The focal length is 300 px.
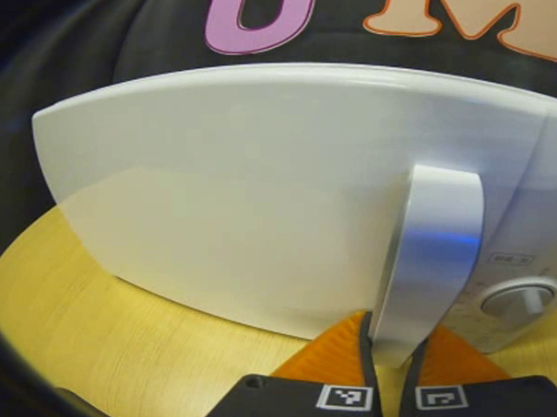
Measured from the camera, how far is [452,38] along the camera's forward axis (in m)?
0.309

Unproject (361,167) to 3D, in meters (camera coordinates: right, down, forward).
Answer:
(0.026, -0.015, 0.090)

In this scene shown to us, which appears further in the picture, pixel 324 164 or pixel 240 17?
pixel 240 17

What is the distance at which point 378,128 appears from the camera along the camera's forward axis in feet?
0.259

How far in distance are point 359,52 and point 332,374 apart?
0.467 metres

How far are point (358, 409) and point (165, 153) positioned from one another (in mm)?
131

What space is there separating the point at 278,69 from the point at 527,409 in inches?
5.56

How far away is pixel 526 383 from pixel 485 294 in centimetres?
6.5

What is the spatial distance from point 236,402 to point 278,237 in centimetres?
7.9

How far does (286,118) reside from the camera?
90 mm

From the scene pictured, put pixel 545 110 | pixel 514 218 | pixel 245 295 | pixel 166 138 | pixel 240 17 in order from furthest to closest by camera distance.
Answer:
pixel 240 17 > pixel 245 295 > pixel 166 138 > pixel 514 218 > pixel 545 110

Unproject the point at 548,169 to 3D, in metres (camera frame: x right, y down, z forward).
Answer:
(0.083, -0.016, 0.063)

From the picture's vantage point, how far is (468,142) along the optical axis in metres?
0.070

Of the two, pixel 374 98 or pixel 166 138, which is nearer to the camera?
pixel 374 98

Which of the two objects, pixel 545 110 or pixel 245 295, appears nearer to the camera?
pixel 545 110

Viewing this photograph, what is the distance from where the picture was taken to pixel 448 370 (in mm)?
80

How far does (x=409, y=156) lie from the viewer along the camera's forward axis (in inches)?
3.18

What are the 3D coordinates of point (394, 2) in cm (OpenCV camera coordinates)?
(13.0, -35.5, 31.6)

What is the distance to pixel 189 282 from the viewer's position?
205 mm

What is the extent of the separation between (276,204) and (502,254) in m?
0.095

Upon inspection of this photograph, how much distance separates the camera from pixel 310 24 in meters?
0.404

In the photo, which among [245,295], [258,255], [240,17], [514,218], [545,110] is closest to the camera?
[545,110]

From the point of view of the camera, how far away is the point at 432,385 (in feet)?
0.242
